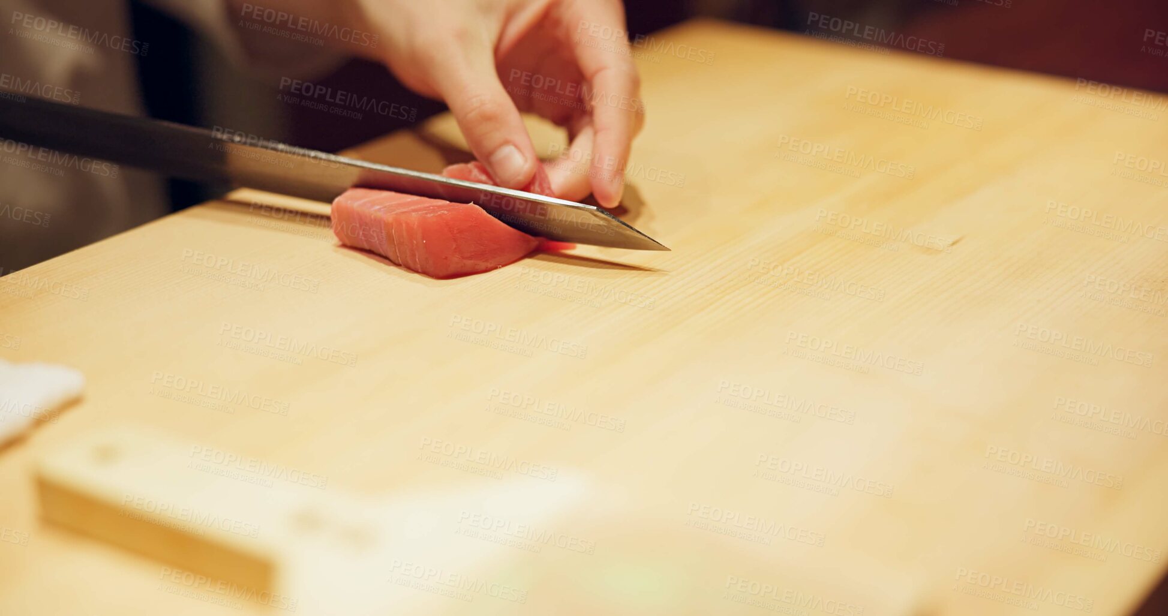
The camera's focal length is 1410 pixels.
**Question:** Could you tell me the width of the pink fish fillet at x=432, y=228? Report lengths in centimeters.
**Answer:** The pink fish fillet at x=432, y=228: about 5.2 cm.

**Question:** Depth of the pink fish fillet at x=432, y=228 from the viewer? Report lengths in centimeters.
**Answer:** The depth is 64.2 cm.

